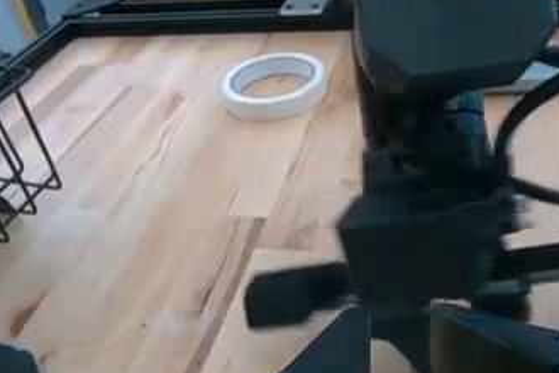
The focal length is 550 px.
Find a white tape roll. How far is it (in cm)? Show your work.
Position in the image: (260, 109)
Opposite edges: (222, 86), (326, 86)
Size in the image = 326 - 222 = 104 px
Real size: about 10.0 cm
Distance from the camera = focal length * real size / size in the image = 550 * 10.0 / 104 = 52.9 cm
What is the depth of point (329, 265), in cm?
28.0
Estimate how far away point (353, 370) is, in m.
0.077
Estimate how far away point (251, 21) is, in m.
0.644
